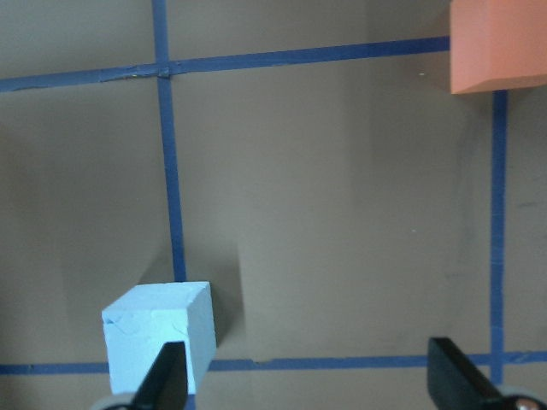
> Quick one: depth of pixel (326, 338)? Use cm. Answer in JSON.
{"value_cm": 31.2}
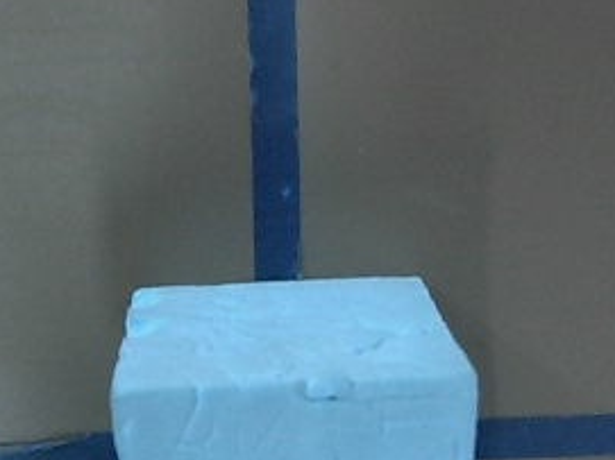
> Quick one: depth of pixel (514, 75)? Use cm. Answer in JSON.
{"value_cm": 22.7}
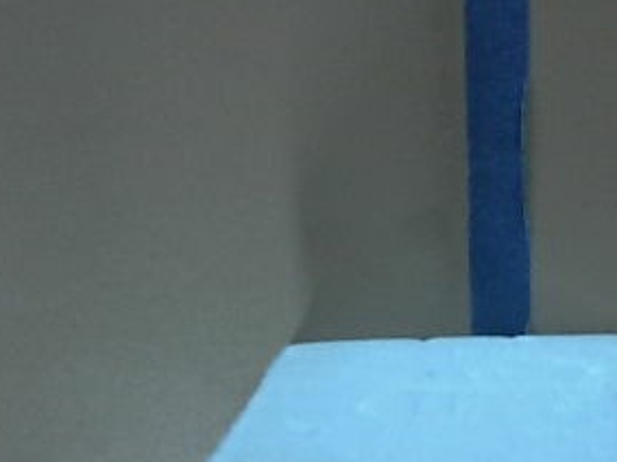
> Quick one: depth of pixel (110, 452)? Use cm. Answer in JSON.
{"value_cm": 18.6}
